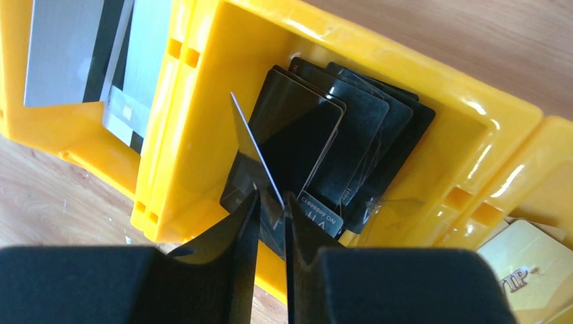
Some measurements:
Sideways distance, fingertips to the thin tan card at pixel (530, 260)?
My estimate is 14.2 cm right.

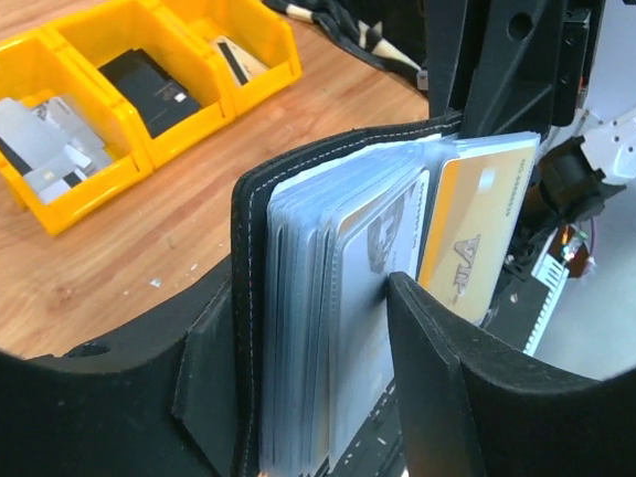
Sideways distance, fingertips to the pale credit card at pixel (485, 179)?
My estimate is 6.0 cm right.

